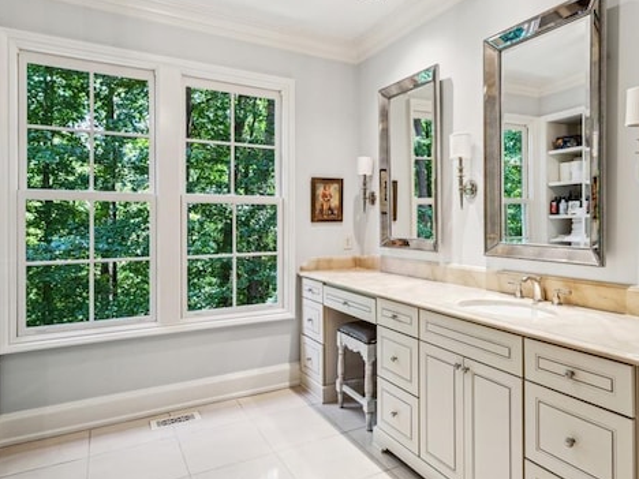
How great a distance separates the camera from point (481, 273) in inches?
99.4

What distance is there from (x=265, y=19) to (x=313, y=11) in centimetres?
37

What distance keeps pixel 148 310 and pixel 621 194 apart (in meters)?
2.84

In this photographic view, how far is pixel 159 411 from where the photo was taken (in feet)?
10.1

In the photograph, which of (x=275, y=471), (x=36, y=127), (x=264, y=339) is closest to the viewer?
(x=275, y=471)

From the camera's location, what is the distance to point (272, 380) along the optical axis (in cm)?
342

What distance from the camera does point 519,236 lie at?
2286 millimetres

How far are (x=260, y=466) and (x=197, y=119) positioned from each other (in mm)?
2278

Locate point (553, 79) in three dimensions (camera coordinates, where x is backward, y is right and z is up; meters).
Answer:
(-2.08, 1.13, 0.77)

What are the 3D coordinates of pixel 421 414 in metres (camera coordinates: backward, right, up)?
(-2.15, 0.50, -0.84)

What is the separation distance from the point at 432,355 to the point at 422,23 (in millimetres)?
2188

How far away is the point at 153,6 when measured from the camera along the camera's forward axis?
2.94 m

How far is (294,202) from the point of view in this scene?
3456mm

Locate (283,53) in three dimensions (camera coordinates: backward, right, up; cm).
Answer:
(-342, -27, 143)

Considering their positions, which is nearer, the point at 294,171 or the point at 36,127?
the point at 36,127

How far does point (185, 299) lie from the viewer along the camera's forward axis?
3.16 metres

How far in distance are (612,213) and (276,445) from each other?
212 centimetres

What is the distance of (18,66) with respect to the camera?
106 inches

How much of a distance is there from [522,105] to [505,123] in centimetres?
12

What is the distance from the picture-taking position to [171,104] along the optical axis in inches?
120

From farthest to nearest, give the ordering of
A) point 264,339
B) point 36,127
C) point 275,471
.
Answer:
1. point 264,339
2. point 36,127
3. point 275,471

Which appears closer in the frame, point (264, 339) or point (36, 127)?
point (36, 127)

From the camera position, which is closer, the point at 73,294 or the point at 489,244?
the point at 489,244
